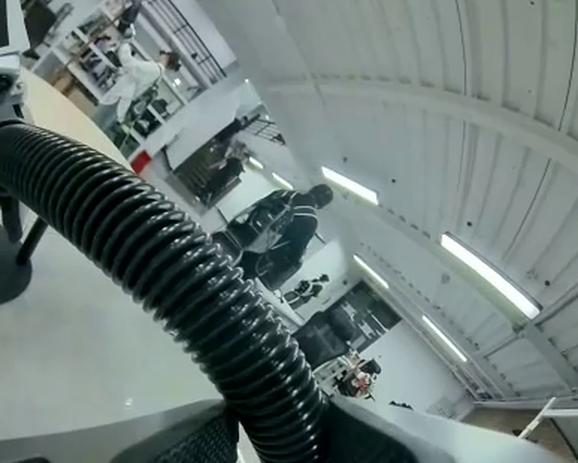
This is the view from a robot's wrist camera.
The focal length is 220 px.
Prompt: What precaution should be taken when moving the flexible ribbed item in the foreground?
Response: Avoid kinking or crushing it.

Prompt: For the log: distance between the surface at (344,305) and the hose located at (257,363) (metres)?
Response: 5.62 metres.

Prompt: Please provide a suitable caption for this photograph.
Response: A tilted wide-angle view of an indoor workspace, with a black corrugated tube crossing the foreground.

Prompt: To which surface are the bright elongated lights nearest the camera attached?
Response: They are attached to the ceiling.

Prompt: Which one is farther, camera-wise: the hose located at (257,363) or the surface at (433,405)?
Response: The surface at (433,405).

